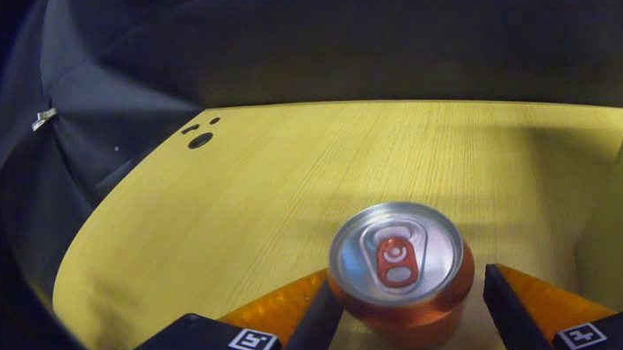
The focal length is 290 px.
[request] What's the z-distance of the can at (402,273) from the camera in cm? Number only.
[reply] 9.6
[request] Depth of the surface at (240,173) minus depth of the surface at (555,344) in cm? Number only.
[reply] 34.8
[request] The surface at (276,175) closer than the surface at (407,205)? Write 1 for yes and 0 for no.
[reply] 0
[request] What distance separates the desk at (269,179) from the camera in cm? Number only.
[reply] 36.3
